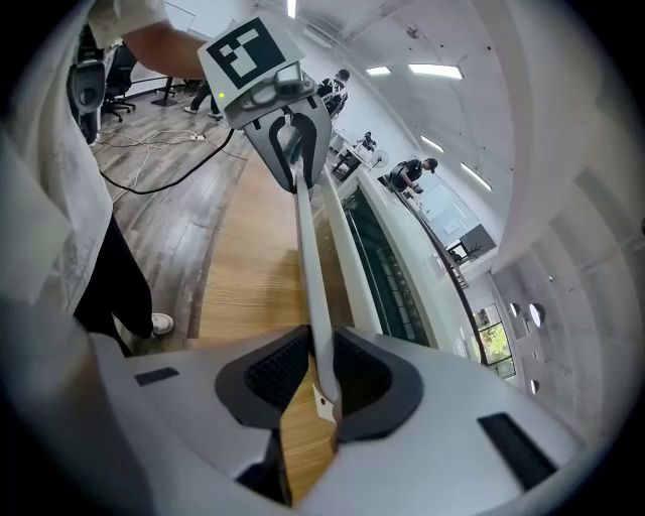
Estimate depth: the surface at [324, 153].
(A) 31.4 centimeters
(B) 16.6 centimeters
B
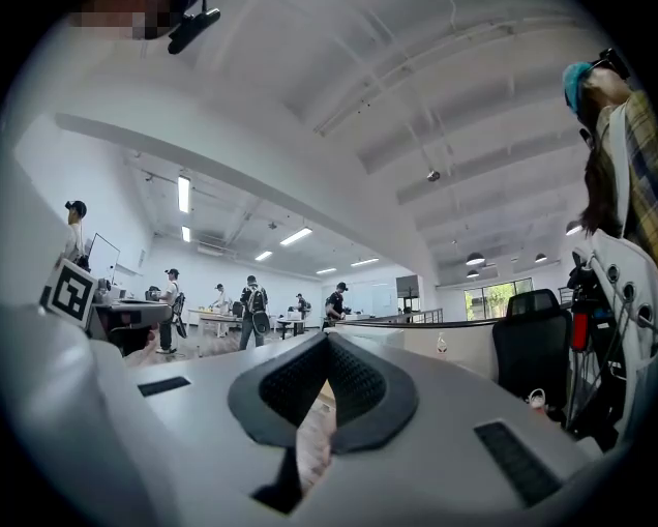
Estimate depth: the surface at [278, 175].
(A) 130.7 centimeters
(B) 229.2 centimeters
(C) 705.3 centimeters
(D) 402.1 centimeters
A
